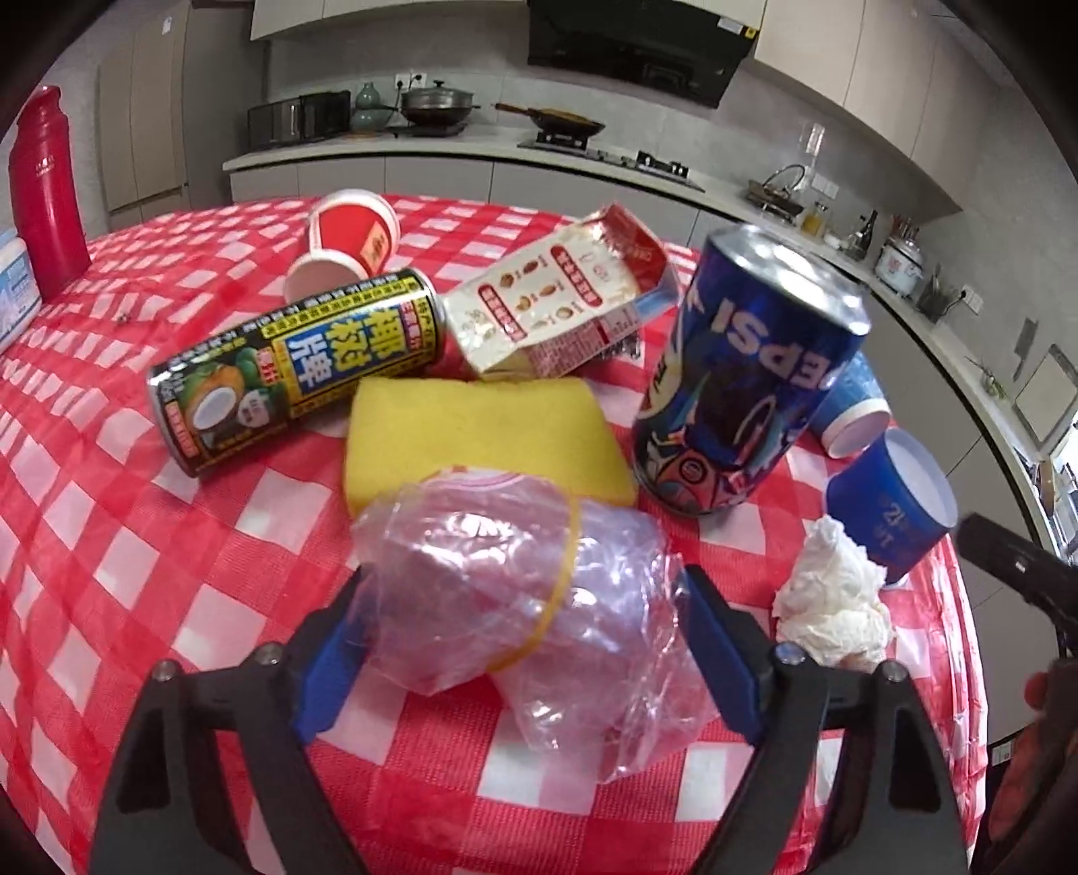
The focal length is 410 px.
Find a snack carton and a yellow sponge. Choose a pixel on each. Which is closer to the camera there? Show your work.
Snack carton: pixel (558, 303), depth: about 17.6 cm
Yellow sponge: pixel (478, 431), depth: about 15.1 cm
Compare the depths: 15.1 < 17.6
Answer: yellow sponge
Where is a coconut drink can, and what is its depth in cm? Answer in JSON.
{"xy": [296, 363], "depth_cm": 14.3}
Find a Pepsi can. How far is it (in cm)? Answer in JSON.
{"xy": [741, 376], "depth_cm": 11.5}
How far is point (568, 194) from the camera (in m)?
1.289
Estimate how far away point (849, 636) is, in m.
0.101
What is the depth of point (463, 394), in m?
0.162
